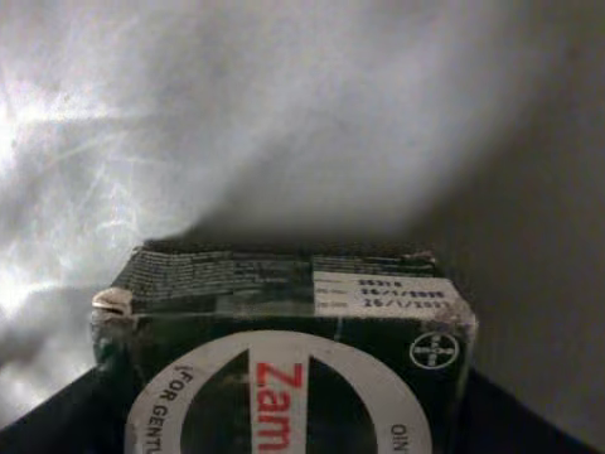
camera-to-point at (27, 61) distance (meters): 0.069
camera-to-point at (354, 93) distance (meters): 0.072
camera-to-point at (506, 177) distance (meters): 0.079
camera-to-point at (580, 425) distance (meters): 0.102
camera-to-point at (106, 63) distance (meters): 0.069
